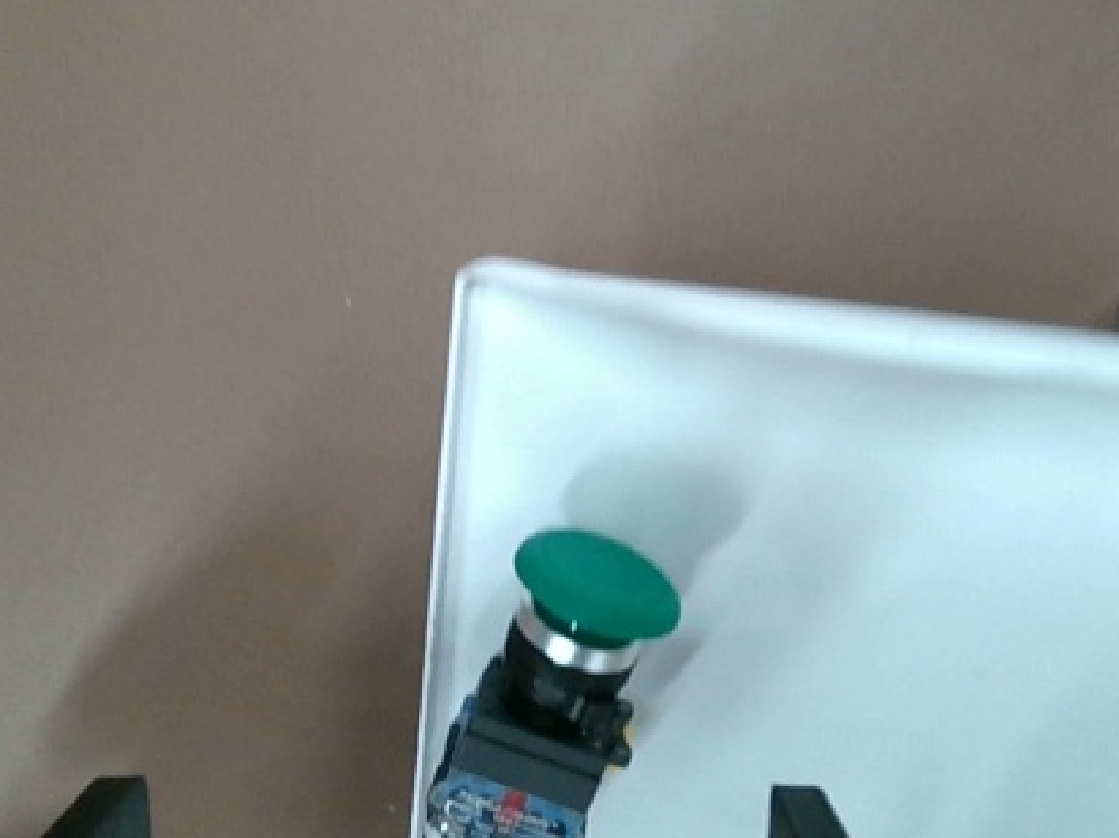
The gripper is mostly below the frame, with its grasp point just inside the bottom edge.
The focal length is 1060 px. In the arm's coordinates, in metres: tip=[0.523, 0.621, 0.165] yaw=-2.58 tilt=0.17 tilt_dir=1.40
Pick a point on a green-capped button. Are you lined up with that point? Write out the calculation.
Green-capped button: at (600, 594)
Where the gripper would land: (524, 614)
Error right in the picture ≈ 0.017 m
Error up in the picture ≈ 0.006 m
Picture right, in the arm's axes = (cos(yaw), sin(yaw)) = (cos(-2.58), sin(-2.58)) = (-0.846, -0.533)
Picture up, in the arm's axes = (-sin(yaw), cos(yaw)) = (0.533, -0.846)
Move = error right × picture right + error up × picture up = 0.017 × (-0.846, -0.533) + 0.006 × (0.533, -0.846) = (-0.011, -0.014) m
Target = tip + move = (0.523, 0.621) + (-0.011, -0.014) = (0.512, 0.607) m
Distance to move = √((-0.011)² + (-0.014)²) = 0.018 m
Lined up (within 0.02 m)? 0.018 < 0.02, so yes
